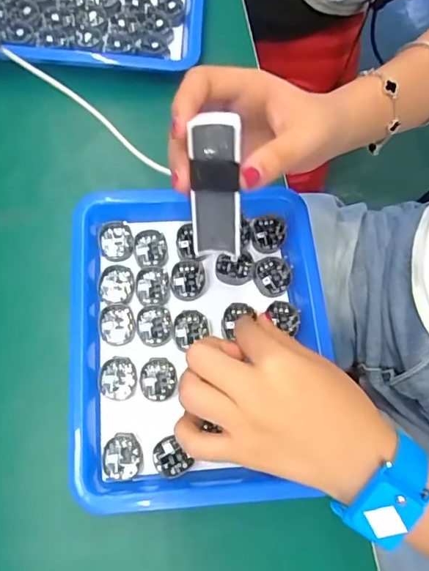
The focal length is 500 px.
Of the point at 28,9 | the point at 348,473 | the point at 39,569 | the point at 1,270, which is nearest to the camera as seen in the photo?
the point at 348,473

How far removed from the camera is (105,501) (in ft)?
0.970

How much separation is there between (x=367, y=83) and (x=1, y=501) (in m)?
0.375

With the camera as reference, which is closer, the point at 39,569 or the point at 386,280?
the point at 39,569

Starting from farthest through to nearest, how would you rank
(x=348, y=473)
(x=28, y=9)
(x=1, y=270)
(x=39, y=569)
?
(x=28, y=9)
(x=1, y=270)
(x=39, y=569)
(x=348, y=473)

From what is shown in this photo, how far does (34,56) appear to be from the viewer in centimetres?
40.1

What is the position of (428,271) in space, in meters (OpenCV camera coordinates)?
(0.175, -0.011, 0.415)

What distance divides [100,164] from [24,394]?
0.621 ft

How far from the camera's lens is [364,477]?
26.5 cm

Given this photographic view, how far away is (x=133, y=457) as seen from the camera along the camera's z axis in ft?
1.045

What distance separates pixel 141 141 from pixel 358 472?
310 millimetres

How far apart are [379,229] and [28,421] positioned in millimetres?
364

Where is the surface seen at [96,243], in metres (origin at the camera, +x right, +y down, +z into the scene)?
(-0.091, -0.032, 0.376)

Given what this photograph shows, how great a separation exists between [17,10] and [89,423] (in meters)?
0.360

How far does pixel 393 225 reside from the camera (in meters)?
0.497

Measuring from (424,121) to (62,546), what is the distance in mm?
386

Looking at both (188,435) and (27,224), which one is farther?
(27,224)

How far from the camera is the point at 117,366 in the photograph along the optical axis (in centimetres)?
33.6

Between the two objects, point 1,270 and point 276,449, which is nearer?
point 276,449

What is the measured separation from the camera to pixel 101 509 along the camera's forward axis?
0.294 metres

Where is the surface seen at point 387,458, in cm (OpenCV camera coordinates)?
(9.0, 9.0, 26.3)

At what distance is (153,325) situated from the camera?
349 mm

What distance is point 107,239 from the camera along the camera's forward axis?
36.7cm
